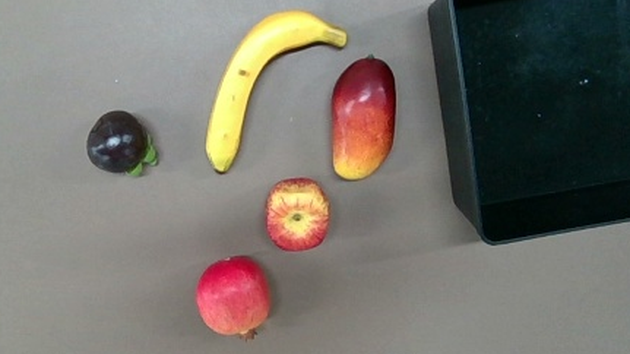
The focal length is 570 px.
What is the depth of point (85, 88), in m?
0.596
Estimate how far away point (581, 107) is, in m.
0.591
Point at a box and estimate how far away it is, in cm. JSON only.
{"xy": [589, 87], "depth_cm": 58.8}
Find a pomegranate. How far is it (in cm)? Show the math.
Location: (234, 296)
Opposite edges: (233, 258), (233, 335)
Span in pixels = 335 − 258 = 77 px
Actual span ≈ 7.7 cm
Distance from the camera = focal length × actual span ÷ span in pixels = 570 × 7.7 ÷ 77 = 57.0 cm
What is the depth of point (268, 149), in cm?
60.4
